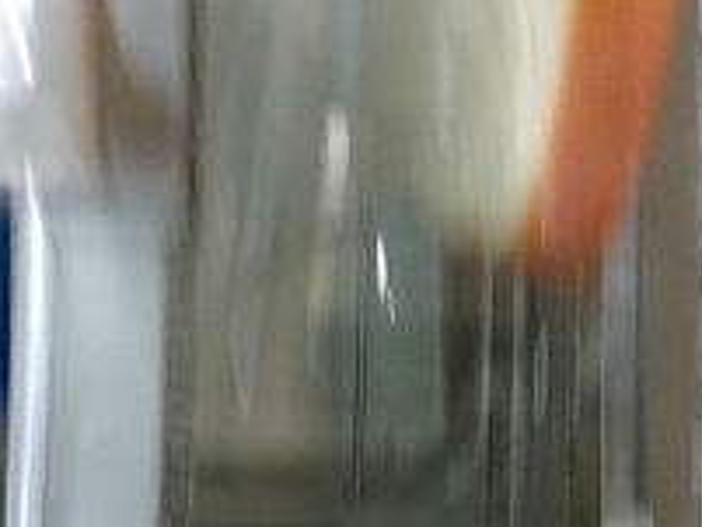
Operator: Assess if the spot at pixel [144, 479] is at a larger distance from the camera than the spot at pixel [546, 85]. (yes/no)
Robot: no
Operator: Assess if the spot at pixel [5, 364] is at a larger distance from the camera than the spot at pixel [50, 396]. (yes/no)
Robot: yes
Operator: Depth of the spot at pixel [40, 441] from the viewer in mm?
Robot: 172 millimetres
Operator: What distance separates the spot at pixel [595, 144] from the camera in mm?
Robot: 198 millimetres
Operator: Give an estimate of the distance between the spot at pixel [595, 144] and the spot at pixel [40, 441]. [mm]
Robot: 111 millimetres
Operator: is the camera less than 98 millimetres away from the spot at pixel [602, 47]
(yes/no)
Robot: no
